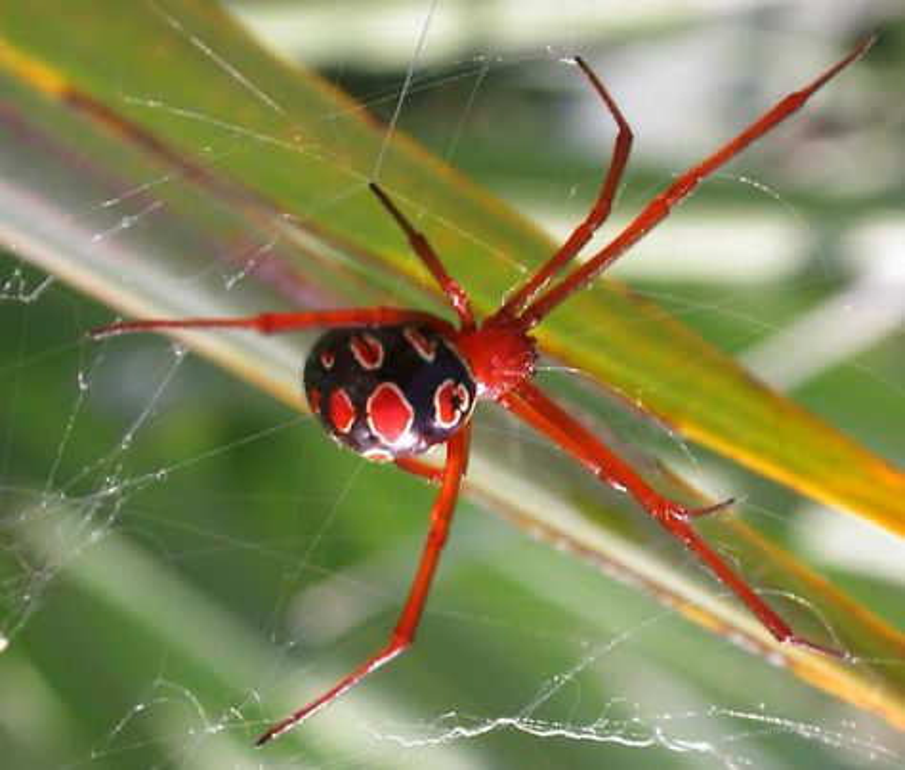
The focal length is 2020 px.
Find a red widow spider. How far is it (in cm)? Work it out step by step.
Pixel: (489, 358)
Edge pixels: (260, 736), (867, 42)
Size in the image = √((867 - 260)² + (736 - 42)²) = 922 px
Actual size ≈ 4.2 cm
Depth = focal length · actual size / size in the image = 2020 · 4.2 / 922 = 9.2 cm
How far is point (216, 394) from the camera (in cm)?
10.5
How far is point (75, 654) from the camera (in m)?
0.10
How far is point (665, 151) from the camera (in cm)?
12.3
